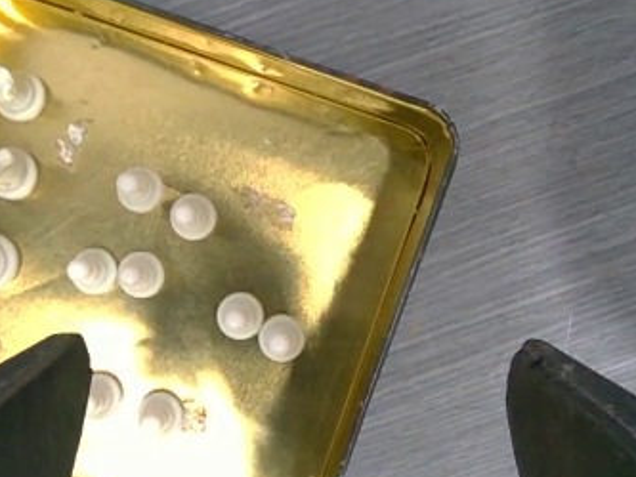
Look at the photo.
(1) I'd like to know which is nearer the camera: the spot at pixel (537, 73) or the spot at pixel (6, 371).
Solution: spot at pixel (6, 371)
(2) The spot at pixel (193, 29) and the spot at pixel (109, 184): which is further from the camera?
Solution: spot at pixel (109, 184)
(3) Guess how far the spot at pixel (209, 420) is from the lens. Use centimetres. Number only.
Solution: 28.6
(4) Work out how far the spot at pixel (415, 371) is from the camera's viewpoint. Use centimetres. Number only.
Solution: 29.2
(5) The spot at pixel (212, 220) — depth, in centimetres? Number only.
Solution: 28.7
